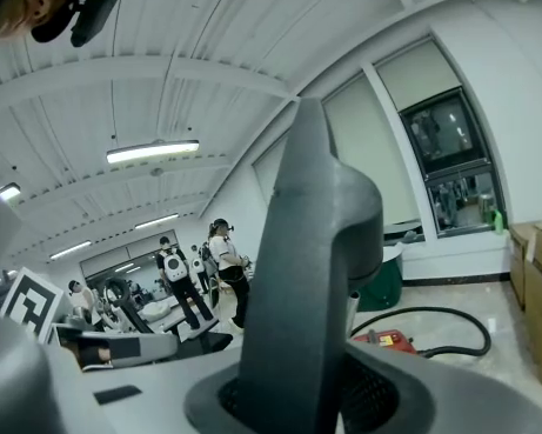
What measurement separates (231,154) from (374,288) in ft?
11.343

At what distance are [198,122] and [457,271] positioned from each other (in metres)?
3.608

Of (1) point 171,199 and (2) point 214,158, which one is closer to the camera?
(2) point 214,158

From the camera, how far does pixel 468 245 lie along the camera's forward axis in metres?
0.959

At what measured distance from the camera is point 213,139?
297.1 centimetres

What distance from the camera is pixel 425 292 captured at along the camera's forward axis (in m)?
1.216

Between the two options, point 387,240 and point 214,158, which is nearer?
point 387,240

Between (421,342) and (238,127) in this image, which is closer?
(421,342)

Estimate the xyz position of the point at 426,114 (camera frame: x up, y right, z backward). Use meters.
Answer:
(1.170, 1.512, -1.320)

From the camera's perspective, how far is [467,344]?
0.467 metres

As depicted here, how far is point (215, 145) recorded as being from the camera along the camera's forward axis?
315.3 cm

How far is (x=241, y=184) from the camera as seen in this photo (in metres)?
3.816

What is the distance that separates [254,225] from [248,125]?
1846mm

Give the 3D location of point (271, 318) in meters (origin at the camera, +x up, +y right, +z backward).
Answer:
(-0.038, -0.001, -0.061)

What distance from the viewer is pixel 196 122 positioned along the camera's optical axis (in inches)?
96.31

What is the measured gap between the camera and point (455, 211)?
47.61 inches

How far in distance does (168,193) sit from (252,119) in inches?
106.13

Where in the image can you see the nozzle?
(353,308)
